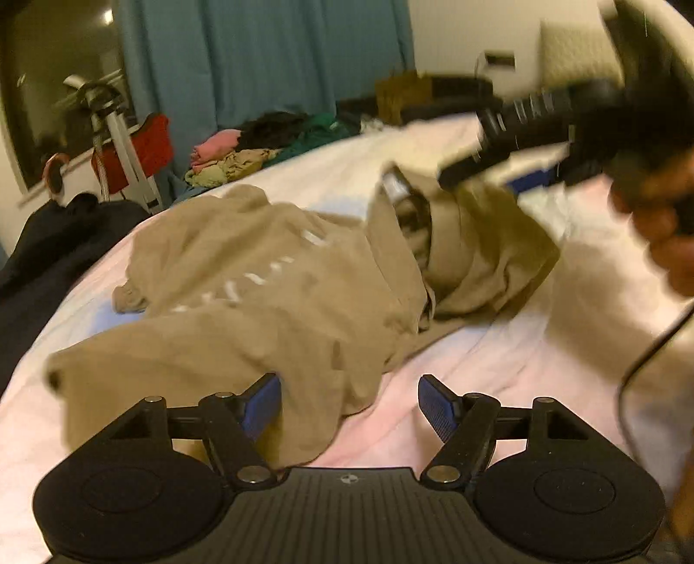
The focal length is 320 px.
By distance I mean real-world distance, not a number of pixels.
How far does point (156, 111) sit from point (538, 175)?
1432 mm

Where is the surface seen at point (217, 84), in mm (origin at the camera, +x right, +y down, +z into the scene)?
(-583, -971, 1117)

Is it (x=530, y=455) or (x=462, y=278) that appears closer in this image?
(x=530, y=455)

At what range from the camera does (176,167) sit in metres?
1.17

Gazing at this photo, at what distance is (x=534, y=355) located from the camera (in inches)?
6.86

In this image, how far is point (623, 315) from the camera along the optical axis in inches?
6.99

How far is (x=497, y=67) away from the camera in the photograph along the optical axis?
4.060ft

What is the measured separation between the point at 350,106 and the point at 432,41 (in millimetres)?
709

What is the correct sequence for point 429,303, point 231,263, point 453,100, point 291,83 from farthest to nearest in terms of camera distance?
point 291,83
point 453,100
point 231,263
point 429,303

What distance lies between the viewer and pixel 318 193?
0.41 meters

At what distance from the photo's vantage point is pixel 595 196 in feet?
0.99

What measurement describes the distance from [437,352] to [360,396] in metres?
0.06

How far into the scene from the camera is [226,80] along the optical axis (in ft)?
3.71

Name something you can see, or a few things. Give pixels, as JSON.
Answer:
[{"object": "tan sweatshirt", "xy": [260, 300]}]

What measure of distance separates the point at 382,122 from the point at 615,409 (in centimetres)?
147.0

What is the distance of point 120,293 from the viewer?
0.29 metres

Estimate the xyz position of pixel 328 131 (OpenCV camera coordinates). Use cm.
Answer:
(-7.5, -65.2, 111.5)

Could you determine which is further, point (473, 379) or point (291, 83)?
point (291, 83)
